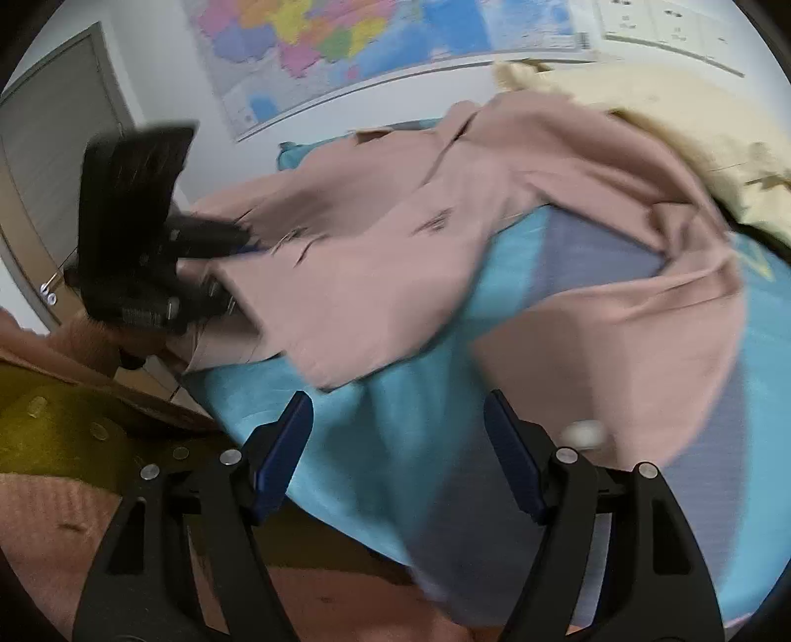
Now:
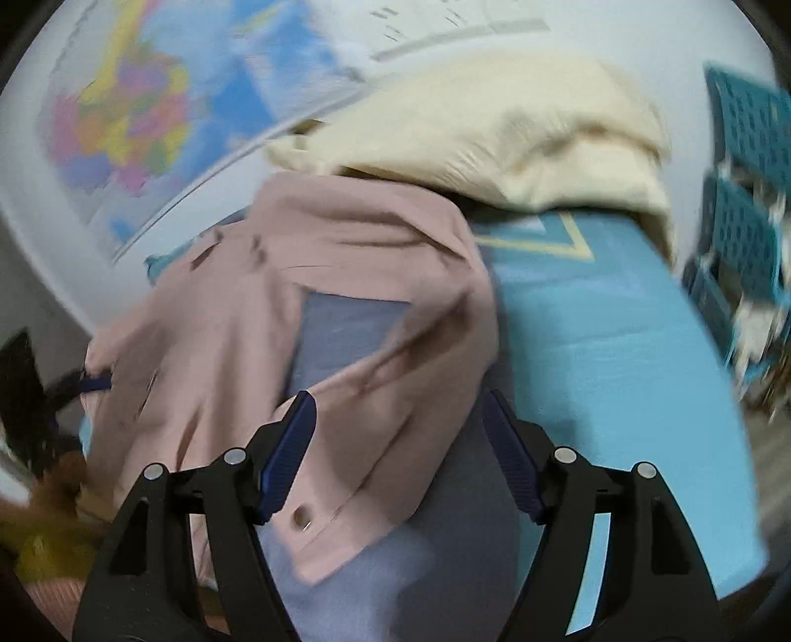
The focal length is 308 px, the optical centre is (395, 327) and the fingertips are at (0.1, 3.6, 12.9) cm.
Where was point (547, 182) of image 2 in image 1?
[756, 207]
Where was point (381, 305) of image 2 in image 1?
[626, 243]
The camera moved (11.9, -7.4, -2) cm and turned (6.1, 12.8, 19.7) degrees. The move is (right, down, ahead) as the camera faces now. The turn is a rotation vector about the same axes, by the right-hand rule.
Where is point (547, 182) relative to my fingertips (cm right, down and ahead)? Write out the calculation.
Same point in image 1: (756, 207)
Lens distortion: too large to triangulate
Depth ≈ 19.4 cm
Right of the camera ≈ 11.5 cm
Down from the camera ≈ -11.0 cm
From the fingertips = (right, down, depth) - fingertips = (11.5, -11.0, 19.4) - (0.1, 3.6, 12.9) = (11.4, -14.6, 6.5) cm
Between the fingers? no
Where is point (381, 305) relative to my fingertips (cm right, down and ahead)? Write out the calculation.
Same point in image 1: (626, 243)
Lens distortion: too large to triangulate
Depth ≈ 26.6 cm
Right of the camera = (x - centre x) × depth / focal length = (381 - 395) × 26.6 / 308 = -1.2 cm
Down from the camera = (y - centre y) × depth / focal length = (305 - 327) × 26.6 / 308 = -1.9 cm
From the fingertips = (right, down, depth) - fingertips = (-1.2, -1.9, 26.6) - (0.1, 3.6, 12.9) = (-1.3, -5.5, 13.7) cm
Between the fingers? no
